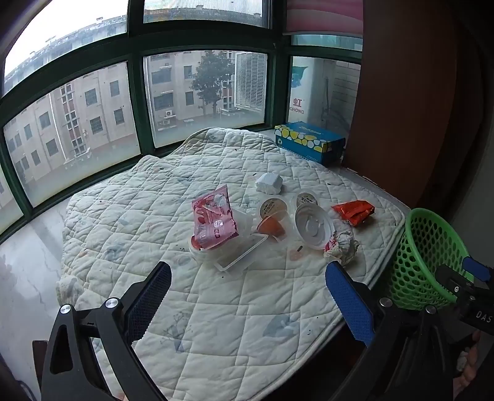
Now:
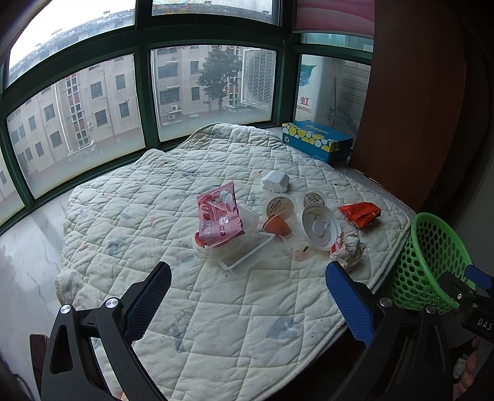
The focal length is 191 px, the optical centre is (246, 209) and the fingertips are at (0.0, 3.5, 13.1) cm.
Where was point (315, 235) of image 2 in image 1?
[309, 235]
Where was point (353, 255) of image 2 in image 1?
[347, 253]
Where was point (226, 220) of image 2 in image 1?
[220, 223]
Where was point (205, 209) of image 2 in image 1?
[200, 213]
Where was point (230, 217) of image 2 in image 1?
[224, 220]
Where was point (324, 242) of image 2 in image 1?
[319, 241]
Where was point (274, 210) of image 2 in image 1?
[268, 211]
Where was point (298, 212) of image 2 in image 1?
[291, 213]
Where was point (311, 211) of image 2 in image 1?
[304, 211]
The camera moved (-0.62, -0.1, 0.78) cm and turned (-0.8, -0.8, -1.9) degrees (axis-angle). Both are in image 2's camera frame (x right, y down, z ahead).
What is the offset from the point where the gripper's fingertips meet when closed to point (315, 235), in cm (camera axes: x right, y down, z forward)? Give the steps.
In image 1: (309, 235)
Lens distortion: small
Without the rotation = (309, 235) rotated by (0.8, 0.8, 1.9) degrees = (311, 235)
Disparity in x = 311 - 315 = -4 px, too small to triangulate
Estimated depth ≈ 32.9 cm
Right of the camera ≈ 12.6 cm
Down from the camera ≈ 4.7 cm
From the fingertips = (right, down, depth) - fingertips = (12.6, 4.7, 32.9) - (0.0, 3.5, 13.1) = (12.6, 1.2, 19.8) cm
Between the fingers? no
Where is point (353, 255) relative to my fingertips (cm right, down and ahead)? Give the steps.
In image 1: (347, 253)
Lens distortion: too large to triangulate
Estimated depth ≈ 27.1 cm
Right of the camera ≈ 17.7 cm
Down from the camera ≈ 7.6 cm
From the fingertips = (right, down, depth) - fingertips = (17.7, 7.6, 27.1) - (0.0, 3.5, 13.1) = (17.7, 4.1, 14.0) cm
Between the fingers? no
